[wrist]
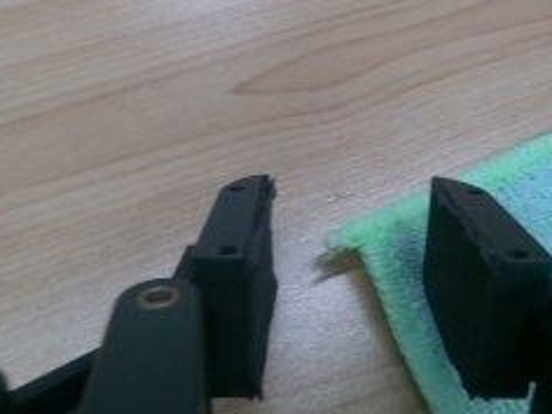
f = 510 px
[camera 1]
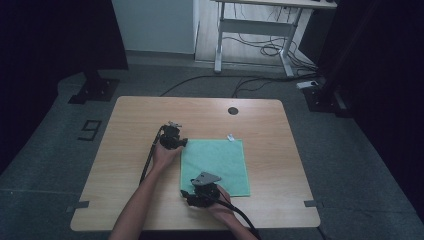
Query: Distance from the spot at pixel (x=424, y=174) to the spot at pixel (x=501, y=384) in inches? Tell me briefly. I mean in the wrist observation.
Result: Estimated: 2.3 in.
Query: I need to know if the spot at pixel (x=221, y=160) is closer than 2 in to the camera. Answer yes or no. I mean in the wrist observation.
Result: No
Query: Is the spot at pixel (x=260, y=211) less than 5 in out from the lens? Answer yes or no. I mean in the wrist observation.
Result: Yes
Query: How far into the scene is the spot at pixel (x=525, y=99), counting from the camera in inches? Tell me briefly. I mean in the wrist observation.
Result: 5.2 in or so.
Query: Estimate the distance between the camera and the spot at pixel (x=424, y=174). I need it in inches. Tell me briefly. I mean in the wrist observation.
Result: 4.8 in or so.
